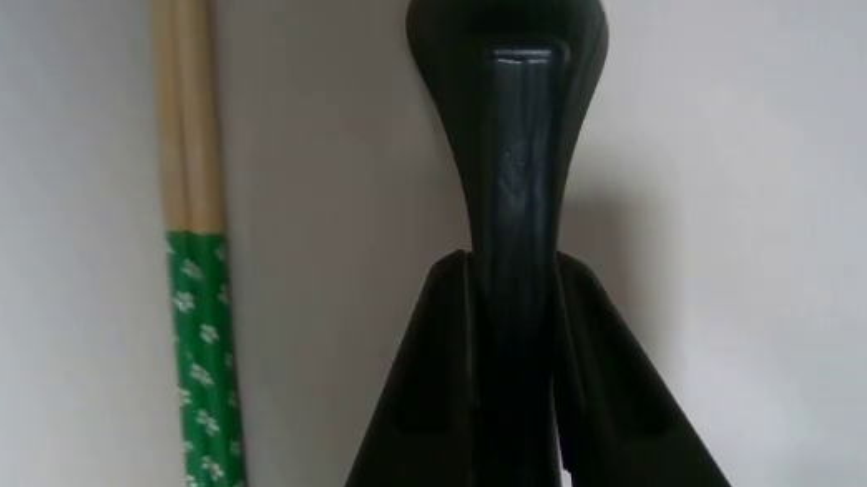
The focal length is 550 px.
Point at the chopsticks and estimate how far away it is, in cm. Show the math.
Position in the image: (198, 318)
Edges: (169, 256), (228, 251)
Span in pixels = sqrt((228 - 169)**2 + (256 - 251)**2) = 59 px
Actual span ~ 1.4 cm
Distance = focal length * actual span / span in pixels = 550 * 1.4 / 59 = 13.1 cm
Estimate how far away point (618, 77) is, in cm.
14.4
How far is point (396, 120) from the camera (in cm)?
14.8
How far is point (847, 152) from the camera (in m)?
0.142
